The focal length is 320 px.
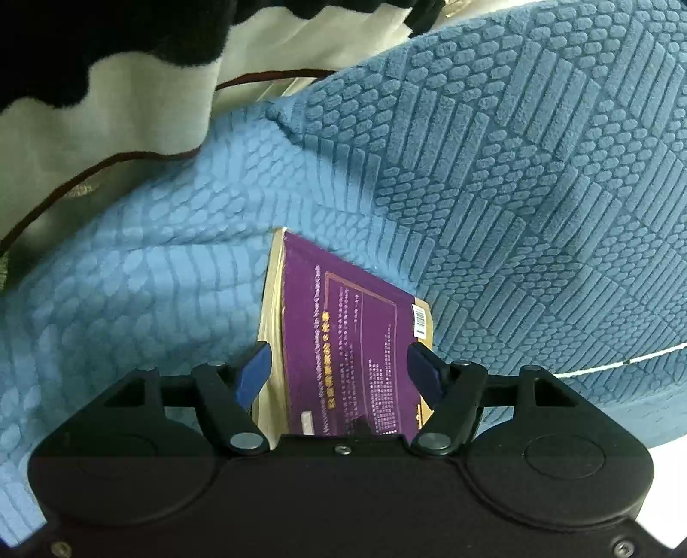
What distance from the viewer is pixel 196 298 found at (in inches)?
6.09

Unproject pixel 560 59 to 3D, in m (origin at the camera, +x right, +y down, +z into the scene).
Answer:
(0.141, -0.136, 0.130)

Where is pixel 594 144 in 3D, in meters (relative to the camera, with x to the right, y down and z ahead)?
(0.182, -0.093, 0.158)

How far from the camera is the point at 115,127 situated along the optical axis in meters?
0.089

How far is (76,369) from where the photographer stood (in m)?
0.098

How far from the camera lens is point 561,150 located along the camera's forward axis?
17.3cm

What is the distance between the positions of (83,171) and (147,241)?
4.9cm

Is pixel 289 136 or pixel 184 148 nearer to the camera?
pixel 184 148

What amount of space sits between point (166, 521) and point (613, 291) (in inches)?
13.58

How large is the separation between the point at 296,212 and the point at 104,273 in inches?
5.35

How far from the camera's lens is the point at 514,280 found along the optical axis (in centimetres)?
26.6

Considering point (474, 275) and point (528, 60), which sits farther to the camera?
point (474, 275)

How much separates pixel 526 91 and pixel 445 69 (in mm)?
56

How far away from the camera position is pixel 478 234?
0.841 ft

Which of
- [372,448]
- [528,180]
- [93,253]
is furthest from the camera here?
[528,180]

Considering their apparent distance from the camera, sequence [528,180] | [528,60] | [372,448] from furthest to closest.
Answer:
[528,180], [528,60], [372,448]

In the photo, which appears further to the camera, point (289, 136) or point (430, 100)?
point (289, 136)

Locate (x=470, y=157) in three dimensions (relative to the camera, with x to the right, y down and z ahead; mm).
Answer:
(97, -85, 208)

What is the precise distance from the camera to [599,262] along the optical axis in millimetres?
212

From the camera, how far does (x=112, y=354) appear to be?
11.4 centimetres

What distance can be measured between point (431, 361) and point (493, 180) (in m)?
0.168

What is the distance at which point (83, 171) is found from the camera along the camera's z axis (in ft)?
0.340

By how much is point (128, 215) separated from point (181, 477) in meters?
0.132
